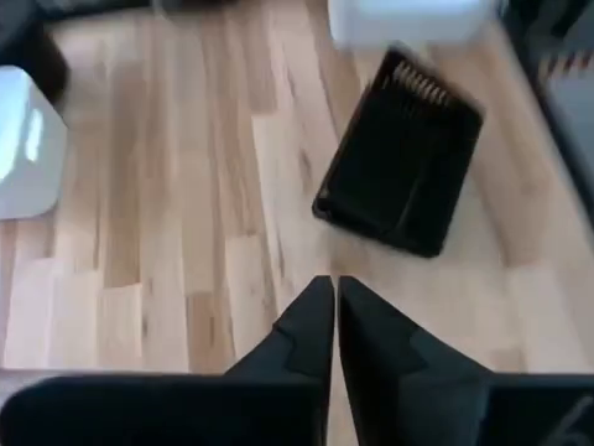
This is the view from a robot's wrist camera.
The estimated depth of the point at (189,46) from the camera is 52.1 cm.
The estimated depth of the point at (454,205) from the camera is 39.7 cm.
The estimated depth of the point at (10,61) from the camera is 42.1 cm.
The estimated depth of the point at (142,83) from the camera is 50.4 cm.
The estimated depth of the point at (47,218) from the camera is 44.3 cm.
